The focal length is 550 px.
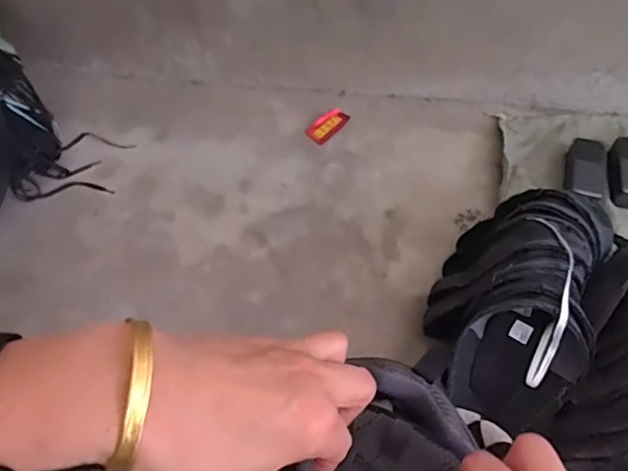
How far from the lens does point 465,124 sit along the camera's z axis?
109.7cm

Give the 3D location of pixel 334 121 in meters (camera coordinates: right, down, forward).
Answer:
(0.043, -0.230, 1.106)

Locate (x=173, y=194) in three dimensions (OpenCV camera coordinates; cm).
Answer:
(-26.1, -7.7, 102.1)

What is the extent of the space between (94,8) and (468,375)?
937 mm

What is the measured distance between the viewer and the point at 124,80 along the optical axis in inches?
46.27

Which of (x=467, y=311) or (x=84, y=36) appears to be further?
(x=84, y=36)

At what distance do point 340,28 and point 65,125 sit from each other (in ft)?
1.983

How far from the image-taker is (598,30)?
0.952m

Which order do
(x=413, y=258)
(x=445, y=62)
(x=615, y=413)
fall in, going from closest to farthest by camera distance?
1. (x=615, y=413)
2. (x=413, y=258)
3. (x=445, y=62)

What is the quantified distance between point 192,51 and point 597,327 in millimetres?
881

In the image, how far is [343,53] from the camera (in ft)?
3.493

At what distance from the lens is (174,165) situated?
1042 millimetres

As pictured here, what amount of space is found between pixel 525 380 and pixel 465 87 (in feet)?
1.983

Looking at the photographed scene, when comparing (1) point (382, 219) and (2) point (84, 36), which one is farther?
(2) point (84, 36)

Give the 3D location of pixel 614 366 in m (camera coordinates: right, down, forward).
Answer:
(0.407, 0.177, 0.729)

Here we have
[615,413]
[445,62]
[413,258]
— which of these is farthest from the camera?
[445,62]

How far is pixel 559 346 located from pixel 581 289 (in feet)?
0.295

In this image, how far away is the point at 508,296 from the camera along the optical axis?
74.4 centimetres

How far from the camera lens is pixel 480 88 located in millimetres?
1094

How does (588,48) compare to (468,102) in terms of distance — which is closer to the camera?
(588,48)

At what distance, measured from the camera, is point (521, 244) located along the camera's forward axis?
30.25 inches

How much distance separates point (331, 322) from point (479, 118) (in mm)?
525

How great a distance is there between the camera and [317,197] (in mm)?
1022
